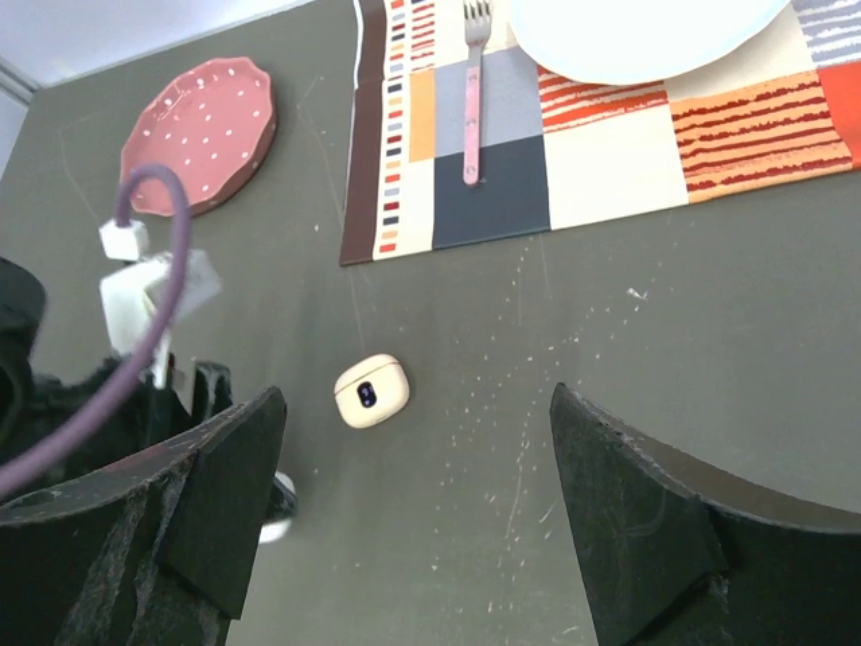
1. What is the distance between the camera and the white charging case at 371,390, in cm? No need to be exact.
Roughly 37 cm from the viewpoint.
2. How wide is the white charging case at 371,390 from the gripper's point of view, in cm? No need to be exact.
It measures about 5 cm.
